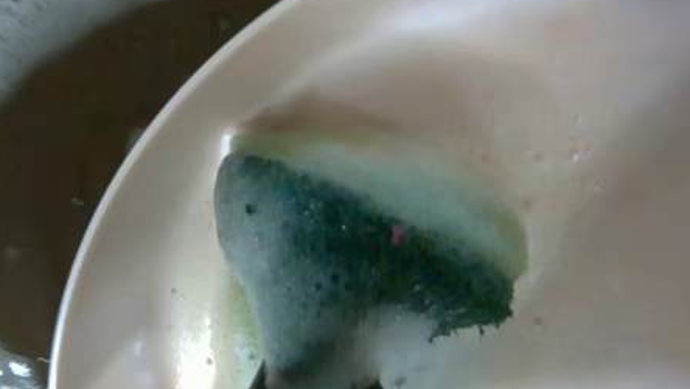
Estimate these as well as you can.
Input: Tell me which of the spot at <285, 229> and the spot at <111, 385> sits nearer to the lens.
Output: the spot at <285, 229>
Input: Find the depth of the spot at <157, 0>. Spell it out.
Output: four inches
Input: I'd like the distance from the camera to the spot at <70, 109>. Spell it out.
Output: four inches
